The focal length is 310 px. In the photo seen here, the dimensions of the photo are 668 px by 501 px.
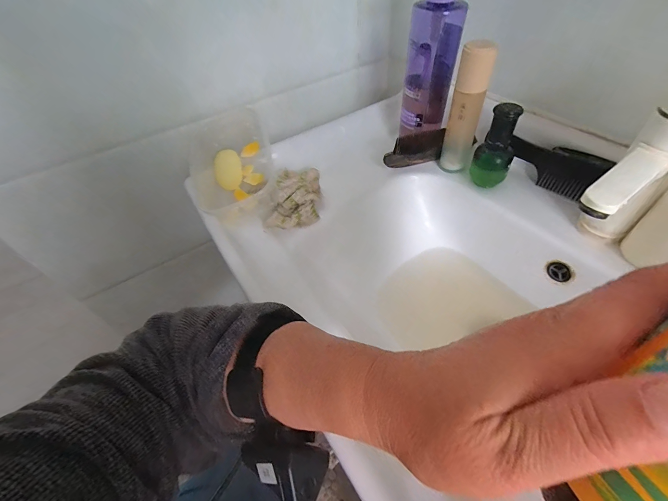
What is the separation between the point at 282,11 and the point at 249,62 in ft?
0.301

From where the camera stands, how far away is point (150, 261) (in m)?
0.600

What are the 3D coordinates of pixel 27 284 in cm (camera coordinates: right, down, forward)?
(-122.5, 13.7, 122.5)

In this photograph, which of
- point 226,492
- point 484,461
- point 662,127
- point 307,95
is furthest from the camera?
point 307,95

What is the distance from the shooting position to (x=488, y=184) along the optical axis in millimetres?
447

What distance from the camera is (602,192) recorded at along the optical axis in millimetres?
267

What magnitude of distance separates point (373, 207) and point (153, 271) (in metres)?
0.461

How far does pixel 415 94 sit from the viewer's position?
1.509 ft

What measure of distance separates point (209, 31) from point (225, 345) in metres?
0.472

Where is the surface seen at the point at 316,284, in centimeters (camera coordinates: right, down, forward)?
(-2.5, 4.9, 43.6)

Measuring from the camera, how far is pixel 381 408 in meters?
0.142

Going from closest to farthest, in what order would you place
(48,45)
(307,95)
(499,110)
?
(48,45)
(499,110)
(307,95)

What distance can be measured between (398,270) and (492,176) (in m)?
0.192

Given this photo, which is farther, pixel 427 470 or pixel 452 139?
pixel 452 139

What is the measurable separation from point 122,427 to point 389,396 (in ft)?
0.576

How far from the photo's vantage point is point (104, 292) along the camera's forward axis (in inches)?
22.96

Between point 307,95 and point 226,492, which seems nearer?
point 226,492

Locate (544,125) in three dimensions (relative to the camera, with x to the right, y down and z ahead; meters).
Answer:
(0.310, -0.185, 0.451)

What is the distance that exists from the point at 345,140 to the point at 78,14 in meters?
0.353

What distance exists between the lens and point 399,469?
23.1 centimetres

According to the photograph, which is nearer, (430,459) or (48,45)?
(430,459)

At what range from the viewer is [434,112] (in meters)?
0.483

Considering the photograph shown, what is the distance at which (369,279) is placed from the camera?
474mm
